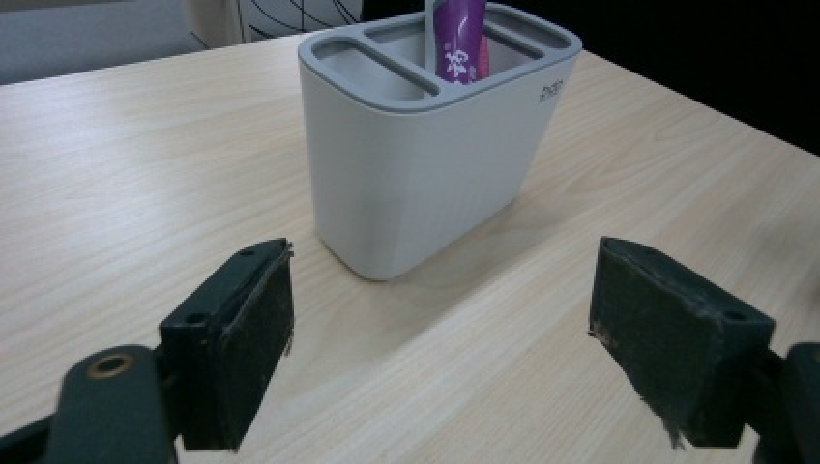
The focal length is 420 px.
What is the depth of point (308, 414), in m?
0.184
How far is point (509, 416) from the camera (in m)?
0.194
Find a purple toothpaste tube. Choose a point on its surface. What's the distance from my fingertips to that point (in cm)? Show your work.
Where the fingertips would meet: at (445, 260), depth ≈ 11.4 cm
Purple toothpaste tube: at (451, 62), depth ≈ 21.6 cm
Ahead = object depth - fingertip depth = 21.6 - 11.4 = 10.2 cm
Right of the fingertips ≈ 1.2 cm
Down from the fingertips ≈ -9.5 cm
Distance = √(ahead² + right² + down²) = √(10.2² + 1.2² + (-9.5)²) = 14.0 cm
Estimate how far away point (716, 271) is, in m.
0.283
